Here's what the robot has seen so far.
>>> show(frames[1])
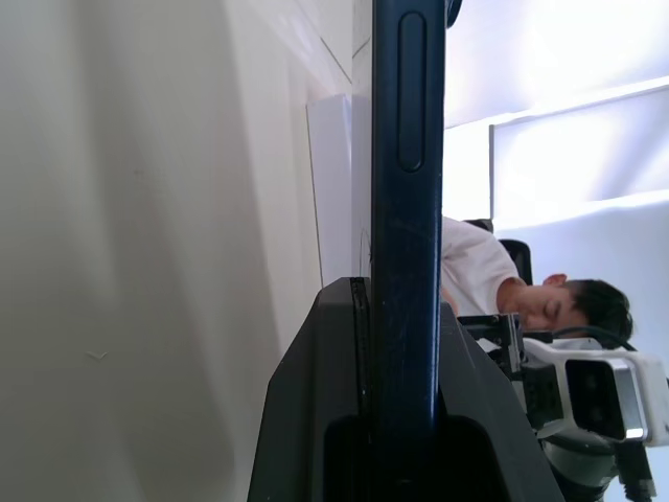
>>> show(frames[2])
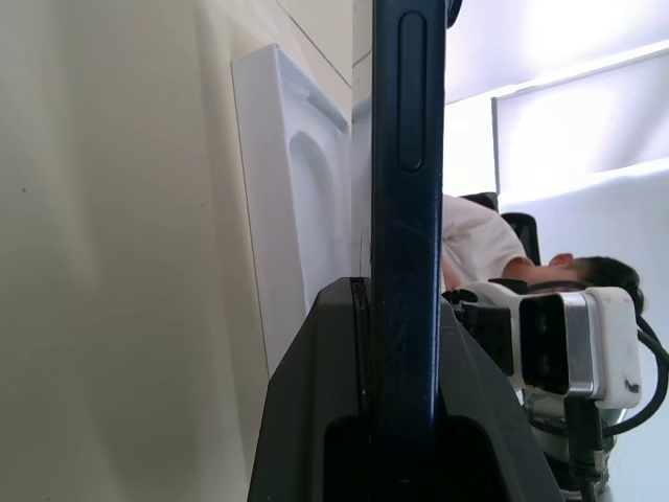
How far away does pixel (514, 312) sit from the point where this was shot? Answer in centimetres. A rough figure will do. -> 21 centimeters
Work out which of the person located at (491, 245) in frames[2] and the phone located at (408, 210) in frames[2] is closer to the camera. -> the phone
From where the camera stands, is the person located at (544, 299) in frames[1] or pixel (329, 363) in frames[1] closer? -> pixel (329, 363) in frames[1]
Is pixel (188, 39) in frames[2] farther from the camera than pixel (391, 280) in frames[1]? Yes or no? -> yes
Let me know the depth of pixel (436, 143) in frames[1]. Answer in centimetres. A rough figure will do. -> 6 centimeters
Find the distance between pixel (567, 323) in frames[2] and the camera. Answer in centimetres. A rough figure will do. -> 17 centimeters
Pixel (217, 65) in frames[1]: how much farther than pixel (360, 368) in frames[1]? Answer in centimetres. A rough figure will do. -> 10 centimeters
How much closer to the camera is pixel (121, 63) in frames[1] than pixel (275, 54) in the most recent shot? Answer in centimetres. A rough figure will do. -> 8 centimeters
